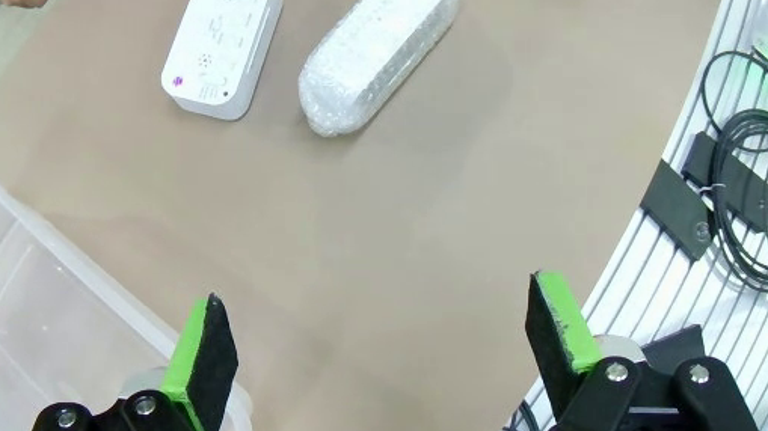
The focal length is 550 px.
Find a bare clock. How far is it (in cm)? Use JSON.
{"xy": [222, 38], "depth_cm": 44.5}
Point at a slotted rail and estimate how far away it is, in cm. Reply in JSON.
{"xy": [718, 320], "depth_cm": 53.3}
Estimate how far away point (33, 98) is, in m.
0.497
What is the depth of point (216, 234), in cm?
45.5
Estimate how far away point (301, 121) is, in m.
0.473
